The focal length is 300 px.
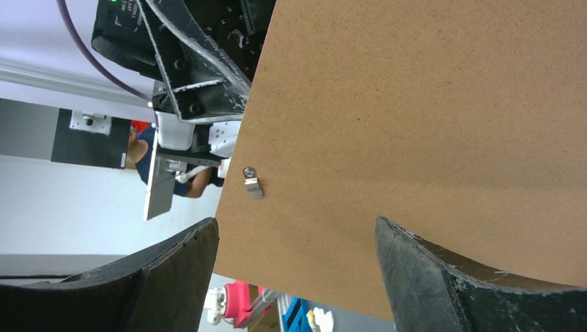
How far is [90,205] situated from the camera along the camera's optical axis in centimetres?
253.4

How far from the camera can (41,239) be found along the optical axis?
7.444 feet

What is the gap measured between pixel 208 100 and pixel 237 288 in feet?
3.07

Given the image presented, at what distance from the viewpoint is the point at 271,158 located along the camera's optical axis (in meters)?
0.17

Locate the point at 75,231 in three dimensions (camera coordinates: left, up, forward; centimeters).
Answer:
(179.3, -49.1, 238.5)

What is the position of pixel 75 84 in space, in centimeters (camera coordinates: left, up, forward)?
(50.8, 19.4, 67.3)

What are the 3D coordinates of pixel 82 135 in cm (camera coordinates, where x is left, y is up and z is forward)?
(77.0, 12.2, 105.5)

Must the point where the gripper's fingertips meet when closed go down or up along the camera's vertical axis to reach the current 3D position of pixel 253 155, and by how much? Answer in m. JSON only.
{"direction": "up", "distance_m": 0.035}

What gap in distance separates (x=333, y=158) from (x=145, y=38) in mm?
211

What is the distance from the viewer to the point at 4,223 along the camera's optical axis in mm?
2241

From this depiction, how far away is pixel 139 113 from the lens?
3.022 feet

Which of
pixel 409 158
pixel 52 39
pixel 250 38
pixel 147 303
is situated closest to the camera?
pixel 147 303

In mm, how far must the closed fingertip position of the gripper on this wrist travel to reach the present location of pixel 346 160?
47

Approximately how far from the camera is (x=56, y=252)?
2265 mm

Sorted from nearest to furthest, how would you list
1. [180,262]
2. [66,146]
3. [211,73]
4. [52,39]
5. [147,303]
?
[147,303] < [180,262] < [211,73] < [52,39] < [66,146]

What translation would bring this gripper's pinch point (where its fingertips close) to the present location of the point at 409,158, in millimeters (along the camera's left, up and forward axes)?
(-63, 32, 17)

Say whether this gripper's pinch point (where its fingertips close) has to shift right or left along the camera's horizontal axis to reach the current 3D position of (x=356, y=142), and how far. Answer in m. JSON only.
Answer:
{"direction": "right", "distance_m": 0.033}

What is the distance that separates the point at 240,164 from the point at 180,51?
0.09 meters

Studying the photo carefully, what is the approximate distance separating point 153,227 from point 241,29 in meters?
2.77

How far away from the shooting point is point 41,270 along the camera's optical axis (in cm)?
228.5

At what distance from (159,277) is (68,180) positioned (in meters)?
3.17

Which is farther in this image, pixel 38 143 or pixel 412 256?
pixel 38 143

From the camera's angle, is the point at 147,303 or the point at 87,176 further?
the point at 87,176

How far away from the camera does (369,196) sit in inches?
6.94

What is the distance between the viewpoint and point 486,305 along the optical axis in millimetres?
59

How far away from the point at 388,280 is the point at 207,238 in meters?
0.08

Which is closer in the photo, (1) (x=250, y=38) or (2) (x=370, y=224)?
(2) (x=370, y=224)
